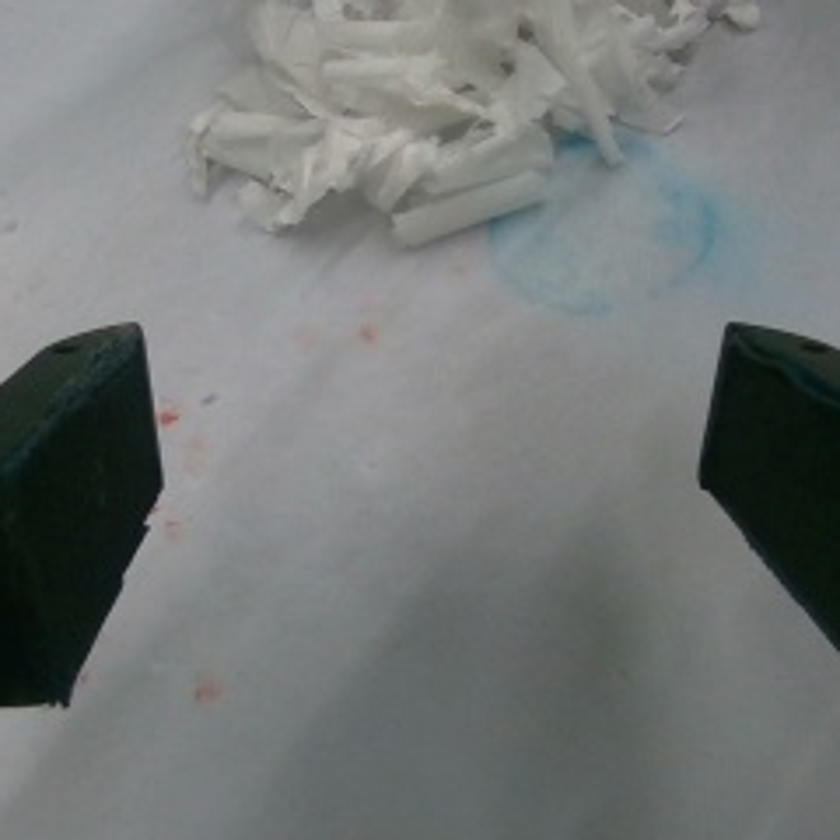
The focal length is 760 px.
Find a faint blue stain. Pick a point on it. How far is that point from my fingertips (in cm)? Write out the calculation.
Where the fingertips would meet: at (426, 387), depth ≈ 10.8 cm
Faint blue stain: at (624, 236), depth ≈ 15.3 cm
Ahead = object depth − fingertip depth = 15.3 − 10.8 = 4.5 cm
Right of the fingertips ≈ 4.2 cm
Down from the fingertips ≈ -3.3 cm
Straight-line distance = √(ahead² + right² + down²) = √(4.5² + 4.2² + (-3.3)²) = 7.0 cm
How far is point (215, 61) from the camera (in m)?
0.22
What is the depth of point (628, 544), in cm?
12.3
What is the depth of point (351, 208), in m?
0.18
